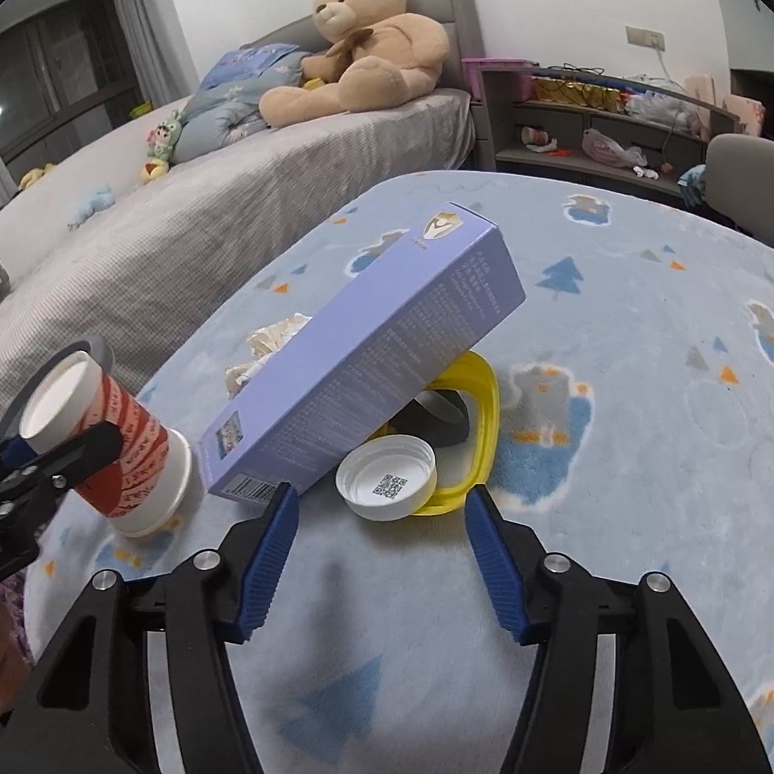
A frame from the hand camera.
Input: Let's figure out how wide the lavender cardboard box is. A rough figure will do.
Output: The width of the lavender cardboard box is 5 centimeters.
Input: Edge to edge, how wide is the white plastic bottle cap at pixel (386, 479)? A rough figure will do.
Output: To grasp the white plastic bottle cap at pixel (386, 479), the gripper must open about 4 centimeters.
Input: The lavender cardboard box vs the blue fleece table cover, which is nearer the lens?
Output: The nearer to the camera, of the lavender cardboard box and the blue fleece table cover, is the lavender cardboard box.
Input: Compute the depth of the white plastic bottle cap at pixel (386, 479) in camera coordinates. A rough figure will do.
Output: The z-distance from the camera to the white plastic bottle cap at pixel (386, 479) is 14 centimeters.
